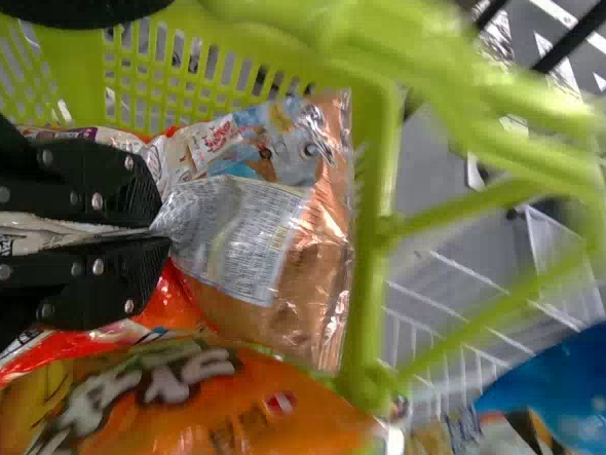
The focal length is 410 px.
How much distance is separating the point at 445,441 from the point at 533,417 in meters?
0.084

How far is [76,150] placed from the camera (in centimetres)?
12.2

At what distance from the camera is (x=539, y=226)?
1.816 meters

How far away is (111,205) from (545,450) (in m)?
0.346

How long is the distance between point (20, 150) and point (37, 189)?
1.1 cm

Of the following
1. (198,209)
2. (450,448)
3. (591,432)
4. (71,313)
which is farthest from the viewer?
(450,448)

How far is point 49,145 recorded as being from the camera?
11.3 cm

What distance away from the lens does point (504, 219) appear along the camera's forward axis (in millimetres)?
1893

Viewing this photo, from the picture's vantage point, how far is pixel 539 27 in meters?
3.064

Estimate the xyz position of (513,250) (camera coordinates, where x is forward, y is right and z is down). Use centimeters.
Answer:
(176.7, 92.2, 10.0)

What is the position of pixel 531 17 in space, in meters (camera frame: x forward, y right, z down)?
(3.079, 1.747, -1.607)

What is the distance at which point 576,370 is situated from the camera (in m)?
0.316

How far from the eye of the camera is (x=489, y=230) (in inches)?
70.45

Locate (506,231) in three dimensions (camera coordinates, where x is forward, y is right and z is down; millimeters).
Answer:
(1840, 931, 19)

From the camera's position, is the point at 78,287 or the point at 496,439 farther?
the point at 496,439

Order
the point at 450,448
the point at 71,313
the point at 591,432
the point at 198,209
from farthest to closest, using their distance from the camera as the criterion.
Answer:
the point at 450,448 → the point at 591,432 → the point at 198,209 → the point at 71,313

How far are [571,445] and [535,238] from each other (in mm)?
1690

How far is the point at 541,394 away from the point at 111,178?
36.1 cm

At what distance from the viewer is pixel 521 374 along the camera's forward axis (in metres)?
0.362

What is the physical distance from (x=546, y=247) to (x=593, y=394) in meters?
1.661

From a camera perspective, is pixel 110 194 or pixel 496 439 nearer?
pixel 110 194

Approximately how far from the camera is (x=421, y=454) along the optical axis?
15.05 inches

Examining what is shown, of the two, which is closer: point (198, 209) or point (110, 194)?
point (110, 194)
